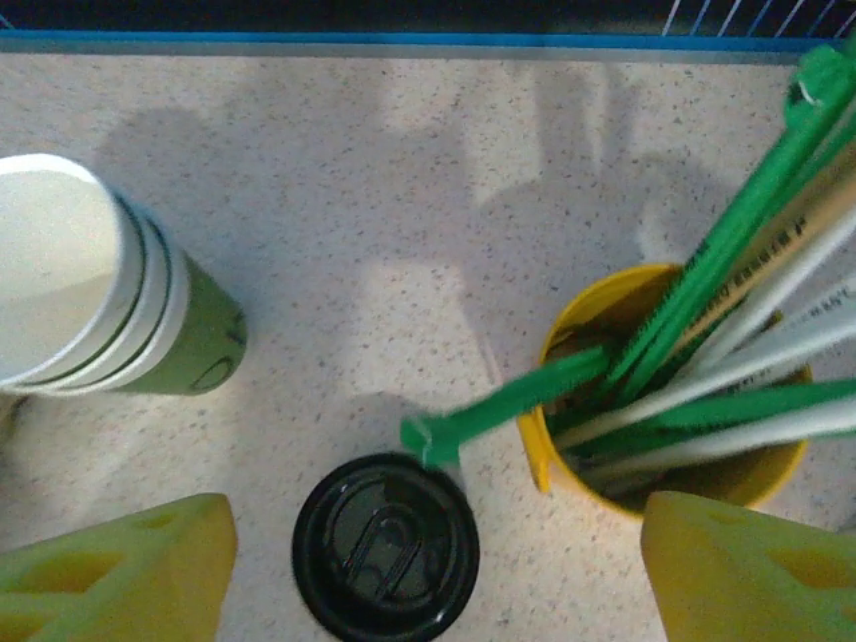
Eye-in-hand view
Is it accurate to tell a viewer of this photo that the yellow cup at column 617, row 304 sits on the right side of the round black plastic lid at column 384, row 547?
yes
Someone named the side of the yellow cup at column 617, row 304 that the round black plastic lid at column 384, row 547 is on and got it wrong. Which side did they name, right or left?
right
